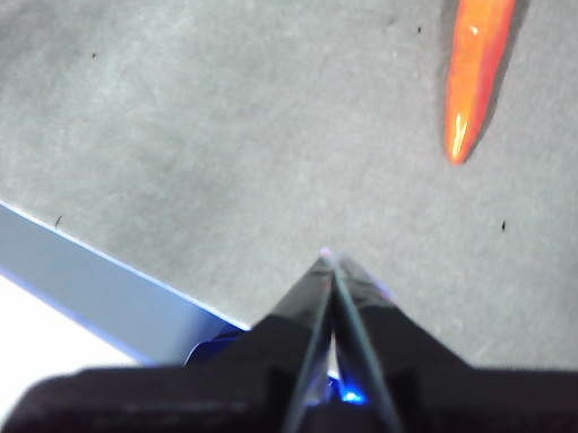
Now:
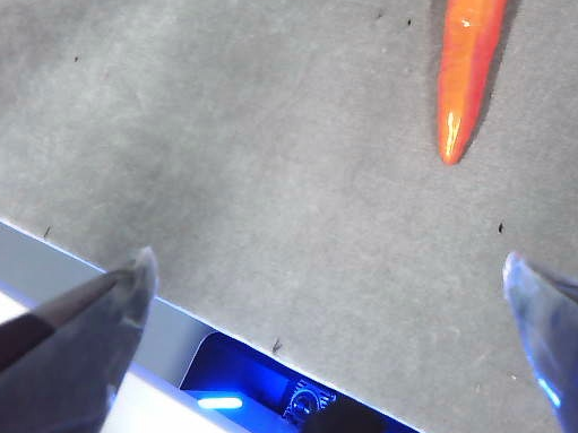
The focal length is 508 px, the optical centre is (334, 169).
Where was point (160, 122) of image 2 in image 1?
[174, 118]
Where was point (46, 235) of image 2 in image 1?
[57, 224]
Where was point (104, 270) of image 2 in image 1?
[114, 259]
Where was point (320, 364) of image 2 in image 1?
hidden
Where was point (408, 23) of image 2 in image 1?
[419, 30]
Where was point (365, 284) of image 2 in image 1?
[372, 277]
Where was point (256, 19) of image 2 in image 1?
[271, 23]
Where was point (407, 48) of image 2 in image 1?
[417, 53]
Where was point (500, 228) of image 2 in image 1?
[503, 226]
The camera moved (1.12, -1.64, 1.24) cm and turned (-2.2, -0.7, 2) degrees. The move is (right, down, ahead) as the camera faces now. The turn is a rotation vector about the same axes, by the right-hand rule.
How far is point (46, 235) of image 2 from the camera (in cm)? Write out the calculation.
Match in image 1: (57, 224)
Lens distortion: small
Without the rotation = (57, 224) rotated by (2.2, 0.7, -2) degrees = (68, 213)
Shift in x = 68 − 46 = 22 px
Pixels from centre = 68 − 334 = -266 px
Depth = (focal length × move right − pixels from centre × move ahead) ÷ shift = (508 × 1.12 − (-266) × 1.24) ÷ 22 = (568.96 − (-329.84)) ÷ 22 = 898.8 ÷ 22 = 40.9 cm
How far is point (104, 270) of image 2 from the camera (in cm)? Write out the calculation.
Match in image 1: (114, 259)
Lens distortion: small
Without the rotation = (114, 259) rotated by (2.2, 0.7, -2) degrees = (126, 246)
Shift in y = 246 − 270 = -24 px
Pixels from centre = 246 − 169 = 77 px
Depth = (focal length × move down − pixels from centre × move ahead) ÷ shift = (508 × (-1.64) − 77 × 1.24) ÷ (-24) = (-833.12 − 95.48) ÷ (-24) = -928.6 ÷ (-24) = 38.7 cm
